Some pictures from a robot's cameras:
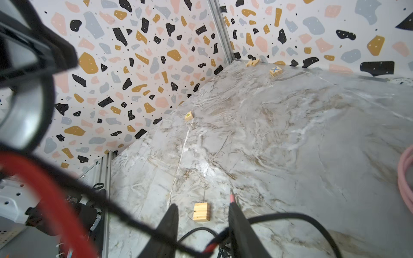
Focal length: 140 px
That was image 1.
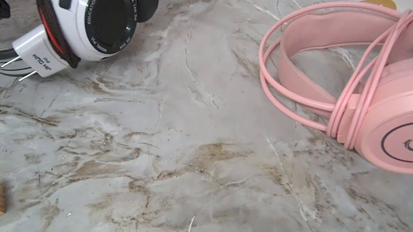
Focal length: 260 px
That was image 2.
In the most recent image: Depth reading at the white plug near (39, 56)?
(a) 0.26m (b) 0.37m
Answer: (a)
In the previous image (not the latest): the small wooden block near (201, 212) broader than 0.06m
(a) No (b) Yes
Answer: (a)
